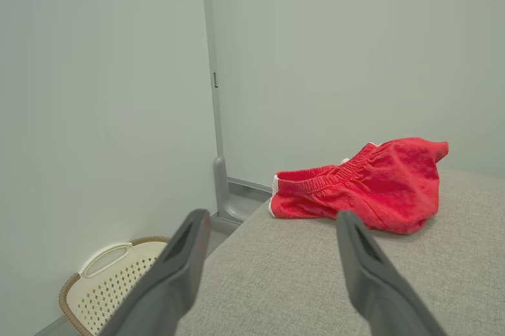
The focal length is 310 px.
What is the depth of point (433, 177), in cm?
36.2
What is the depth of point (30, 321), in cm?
52.3
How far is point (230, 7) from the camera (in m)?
0.860
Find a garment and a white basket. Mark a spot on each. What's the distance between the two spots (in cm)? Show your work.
Garment: pixel (382, 185), depth ≈ 35.0 cm
White basket: pixel (95, 289), depth ≈ 60.0 cm
Gap across the image ≈ 49.5 cm
Depth gap = 60.0 - 35.0 = 25.0 cm
Total distance = √(gap across the image² + depth gap²) = √(49.5² + 25.0²) = 55.5 cm
